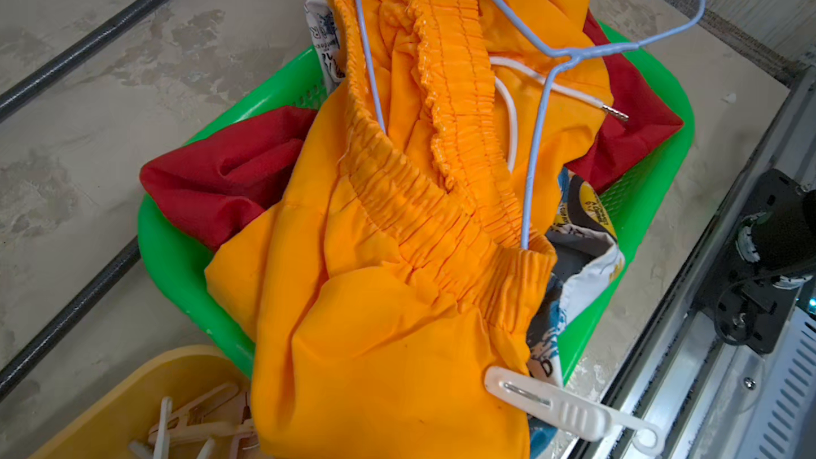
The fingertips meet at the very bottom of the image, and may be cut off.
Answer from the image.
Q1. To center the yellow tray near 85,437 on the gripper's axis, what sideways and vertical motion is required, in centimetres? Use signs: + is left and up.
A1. [18.6, -10.3]

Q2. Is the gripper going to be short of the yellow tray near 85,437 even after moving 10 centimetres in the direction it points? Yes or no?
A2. No.

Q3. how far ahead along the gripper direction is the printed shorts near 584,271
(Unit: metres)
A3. 0.113

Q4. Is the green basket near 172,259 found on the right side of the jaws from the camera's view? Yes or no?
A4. No.

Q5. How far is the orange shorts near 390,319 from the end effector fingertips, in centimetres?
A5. 8.4

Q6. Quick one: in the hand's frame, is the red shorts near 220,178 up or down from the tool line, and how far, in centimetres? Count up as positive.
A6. 2.0

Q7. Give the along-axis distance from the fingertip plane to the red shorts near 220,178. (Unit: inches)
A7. 5.5

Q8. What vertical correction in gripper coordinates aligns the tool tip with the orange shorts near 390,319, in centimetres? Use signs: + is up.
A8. -2.4

